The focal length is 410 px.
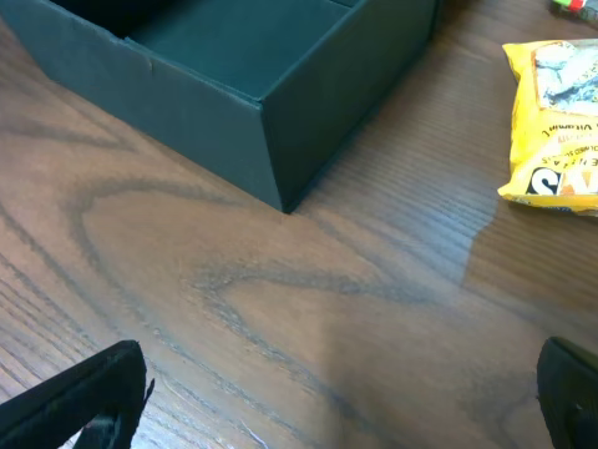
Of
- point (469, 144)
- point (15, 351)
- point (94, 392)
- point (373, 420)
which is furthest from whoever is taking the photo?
point (469, 144)

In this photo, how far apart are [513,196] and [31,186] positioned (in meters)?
0.265

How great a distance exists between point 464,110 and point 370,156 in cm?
7.2

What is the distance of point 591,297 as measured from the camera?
0.183m

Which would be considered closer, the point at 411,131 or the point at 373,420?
the point at 373,420

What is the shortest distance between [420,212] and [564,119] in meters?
0.086

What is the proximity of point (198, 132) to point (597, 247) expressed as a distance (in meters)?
0.210

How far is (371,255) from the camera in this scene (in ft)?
0.673

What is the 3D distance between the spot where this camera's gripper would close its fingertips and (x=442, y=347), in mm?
104

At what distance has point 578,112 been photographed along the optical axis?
7.54 inches

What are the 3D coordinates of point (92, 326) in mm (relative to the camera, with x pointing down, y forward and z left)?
(48, 201, 97)

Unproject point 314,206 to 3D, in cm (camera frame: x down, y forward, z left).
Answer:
(-1.0, 22.3, -0.9)

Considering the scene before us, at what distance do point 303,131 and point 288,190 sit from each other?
32mm

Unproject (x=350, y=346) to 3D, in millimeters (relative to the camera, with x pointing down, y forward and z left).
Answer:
(56, 184, -24)

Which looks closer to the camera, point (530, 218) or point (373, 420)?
point (373, 420)

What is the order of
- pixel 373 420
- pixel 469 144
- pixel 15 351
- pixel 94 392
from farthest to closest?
pixel 469 144 → pixel 15 351 → pixel 373 420 → pixel 94 392

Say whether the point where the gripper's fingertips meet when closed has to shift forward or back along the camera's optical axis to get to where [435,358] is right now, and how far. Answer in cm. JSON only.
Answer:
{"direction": "forward", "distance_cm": 8.2}

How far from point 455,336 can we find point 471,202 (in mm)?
76

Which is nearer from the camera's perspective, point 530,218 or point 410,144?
point 530,218

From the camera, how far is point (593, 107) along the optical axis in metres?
0.190

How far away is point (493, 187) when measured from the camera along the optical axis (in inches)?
8.61

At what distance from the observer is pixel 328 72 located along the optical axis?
0.180m

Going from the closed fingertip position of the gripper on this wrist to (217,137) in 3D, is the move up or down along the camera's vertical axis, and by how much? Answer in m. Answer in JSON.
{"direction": "up", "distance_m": 0.075}

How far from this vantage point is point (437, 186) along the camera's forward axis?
222 millimetres

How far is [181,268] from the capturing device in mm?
212

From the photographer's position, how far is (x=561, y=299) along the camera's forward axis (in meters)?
0.184

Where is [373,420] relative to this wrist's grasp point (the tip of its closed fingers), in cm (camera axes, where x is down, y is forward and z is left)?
(4.8, 7.3, -2.3)
